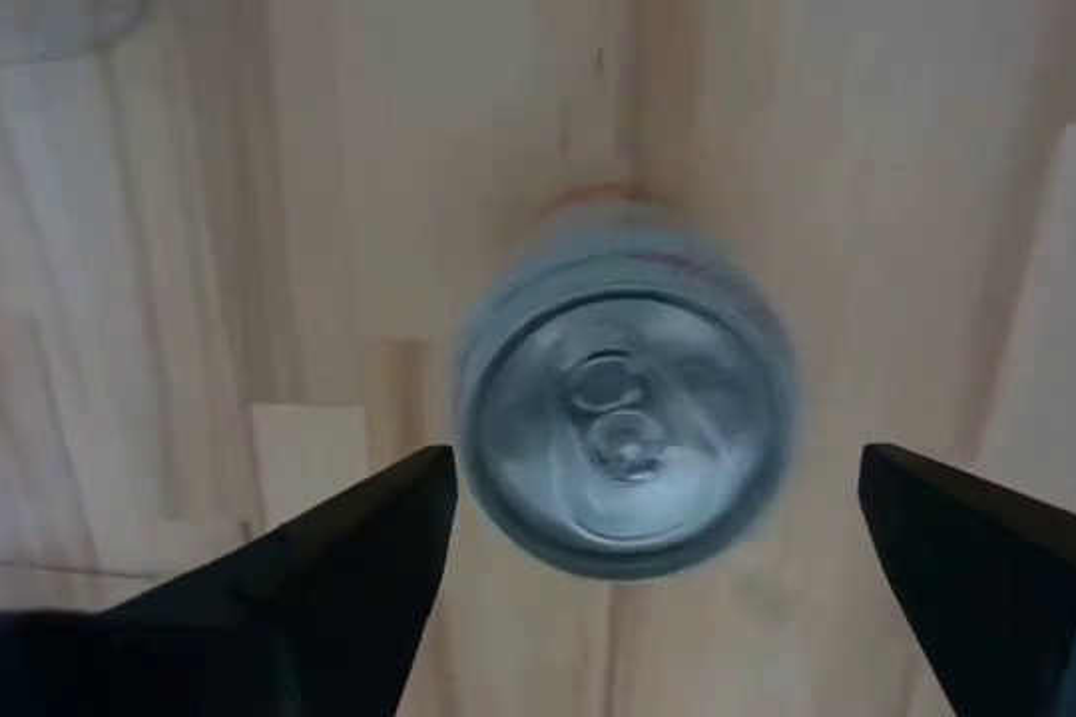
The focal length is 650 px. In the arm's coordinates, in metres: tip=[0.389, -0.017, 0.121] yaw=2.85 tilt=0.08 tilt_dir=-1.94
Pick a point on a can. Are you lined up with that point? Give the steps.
Can: at (624, 397)
Going straight down, the gripper lands at: (651, 478)
Gap right in the image: about -0.004 m
Gap up in the image: about 0.014 m
Image right, in the arm's axes = (cos(yaw), sin(yaw)) = (cos(2.85), sin(2.85)) = (-0.958, 0.287)
Image up, in the arm's axes = (-sin(yaw), cos(yaw)) = (-0.287, -0.958)
Move = gap right * image right + gap up * image up = -0.004 * (-0.958, 0.287) + 0.014 * (-0.287, -0.958) = (0.000, -0.015) m
Goal = tip + move = (0.389, -0.017) + (0.000, -0.015) = (0.389, -0.032) m
Length of the move = sqrt(0.000^2 + (-0.015)^2) = 0.015 m
Lined up (within 0.02 m)? 0.015 < 0.02, so yes
